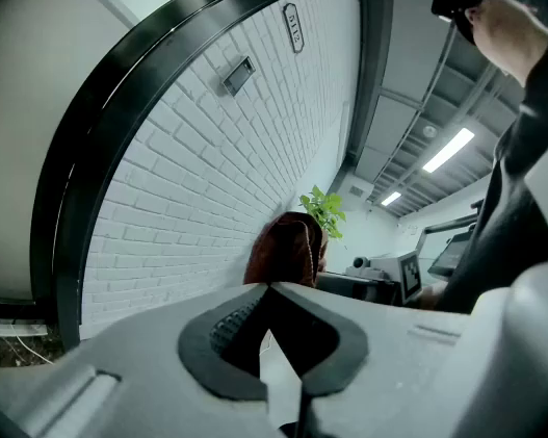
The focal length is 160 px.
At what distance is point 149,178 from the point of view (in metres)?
0.394

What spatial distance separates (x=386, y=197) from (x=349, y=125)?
2921 millimetres

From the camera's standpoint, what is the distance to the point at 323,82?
0.977m

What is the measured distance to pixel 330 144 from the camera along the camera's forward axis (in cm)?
196.0

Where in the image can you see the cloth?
[286, 249]

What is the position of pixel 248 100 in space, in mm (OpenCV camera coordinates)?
(-106, -491, 547)

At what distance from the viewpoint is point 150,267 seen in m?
0.544

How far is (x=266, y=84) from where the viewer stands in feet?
1.878

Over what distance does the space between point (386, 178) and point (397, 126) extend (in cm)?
206.2

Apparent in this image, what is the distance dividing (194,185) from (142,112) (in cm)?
32.6

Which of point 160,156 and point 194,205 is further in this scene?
point 194,205

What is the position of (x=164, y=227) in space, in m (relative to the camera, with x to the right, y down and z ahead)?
(-0.419, 0.036, 0.530)

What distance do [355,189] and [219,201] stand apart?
13.536 feet

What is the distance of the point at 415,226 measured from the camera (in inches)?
152.11

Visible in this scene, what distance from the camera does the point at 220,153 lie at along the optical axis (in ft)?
1.939

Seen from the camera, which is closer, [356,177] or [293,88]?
[293,88]

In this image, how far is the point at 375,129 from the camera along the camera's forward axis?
227.1cm

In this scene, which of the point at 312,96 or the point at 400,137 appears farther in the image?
the point at 400,137
